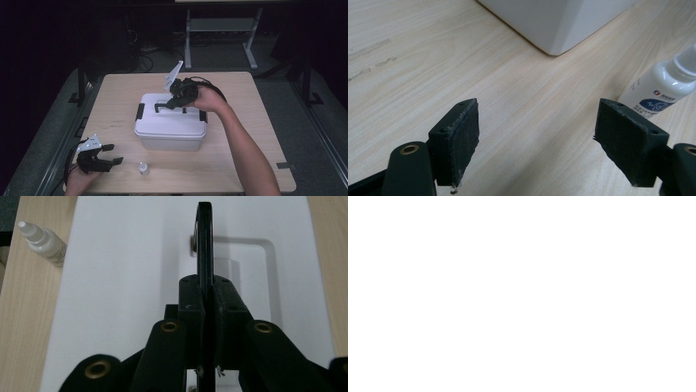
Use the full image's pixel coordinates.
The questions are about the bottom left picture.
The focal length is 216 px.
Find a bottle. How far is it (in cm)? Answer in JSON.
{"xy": [44, 243], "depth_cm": 23.2}
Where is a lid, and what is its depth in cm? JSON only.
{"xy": [121, 256], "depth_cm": 14.8}
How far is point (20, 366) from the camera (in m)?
0.249
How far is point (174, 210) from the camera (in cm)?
16.1
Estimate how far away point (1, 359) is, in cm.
24.9
